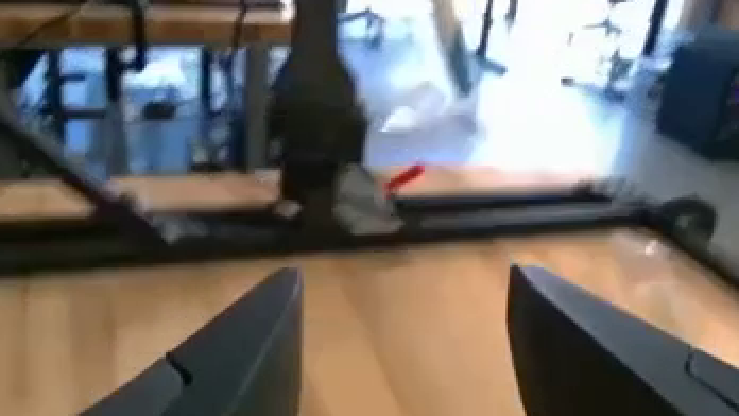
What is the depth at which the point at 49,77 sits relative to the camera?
257.2 centimetres

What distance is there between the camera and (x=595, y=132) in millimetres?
3563

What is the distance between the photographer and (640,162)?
3.227 metres

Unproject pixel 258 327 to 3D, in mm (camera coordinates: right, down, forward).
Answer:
(-13, 14, 81)

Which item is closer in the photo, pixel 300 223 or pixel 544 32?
pixel 300 223

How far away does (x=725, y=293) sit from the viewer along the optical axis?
2.048 feet

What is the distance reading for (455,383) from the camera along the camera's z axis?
19.18 inches

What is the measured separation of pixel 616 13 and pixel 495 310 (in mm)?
4420

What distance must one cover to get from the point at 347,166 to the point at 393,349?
0.182 meters

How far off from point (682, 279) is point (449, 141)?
2.628m

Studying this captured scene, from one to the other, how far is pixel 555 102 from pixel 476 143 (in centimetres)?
93.9

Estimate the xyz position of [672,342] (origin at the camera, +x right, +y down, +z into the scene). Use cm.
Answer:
(3.5, 1.5, 8.0)

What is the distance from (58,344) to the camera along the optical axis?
47.9cm

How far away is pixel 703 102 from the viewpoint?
11.007 feet

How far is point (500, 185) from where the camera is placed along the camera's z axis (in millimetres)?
754

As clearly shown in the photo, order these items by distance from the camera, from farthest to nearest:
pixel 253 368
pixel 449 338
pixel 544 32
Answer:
pixel 544 32, pixel 449 338, pixel 253 368

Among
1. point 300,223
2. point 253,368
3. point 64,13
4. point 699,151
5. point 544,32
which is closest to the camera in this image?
point 253,368

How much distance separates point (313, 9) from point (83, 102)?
2512mm

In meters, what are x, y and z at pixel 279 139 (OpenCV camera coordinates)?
(-0.080, -0.061, 0.604)

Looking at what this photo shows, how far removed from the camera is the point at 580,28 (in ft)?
15.284

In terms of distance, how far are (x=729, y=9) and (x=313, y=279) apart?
386.7 cm

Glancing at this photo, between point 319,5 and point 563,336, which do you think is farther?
point 319,5

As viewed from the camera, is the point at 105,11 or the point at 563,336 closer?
the point at 563,336
